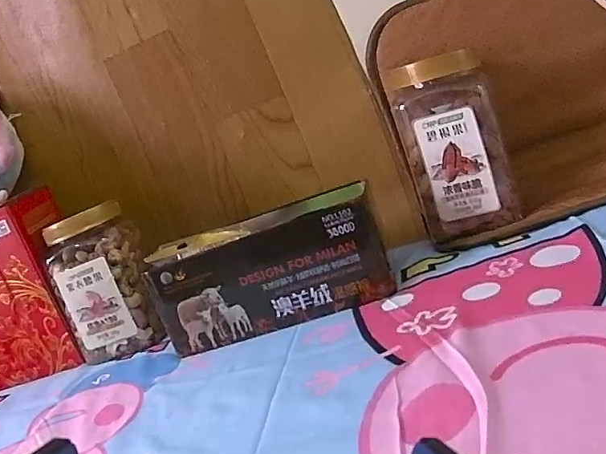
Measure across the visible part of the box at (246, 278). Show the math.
Actual span ≈ 19.6 cm
Edge pixels: (158, 306), (378, 237)
Span in pixels = √((378 - 158)² + (306 - 237)²) = 231 px
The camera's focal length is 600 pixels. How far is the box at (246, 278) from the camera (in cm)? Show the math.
Depth = focal length · actual span / span in pixels = 600 · 19.6 / 231 = 50.9 cm
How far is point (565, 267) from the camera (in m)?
0.38
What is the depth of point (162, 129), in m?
0.66
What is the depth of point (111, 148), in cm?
68.2
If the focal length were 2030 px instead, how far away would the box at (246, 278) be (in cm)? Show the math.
Depth = focal length · actual span / span in pixels = 2030 · 19.6 / 231 = 172.2 cm
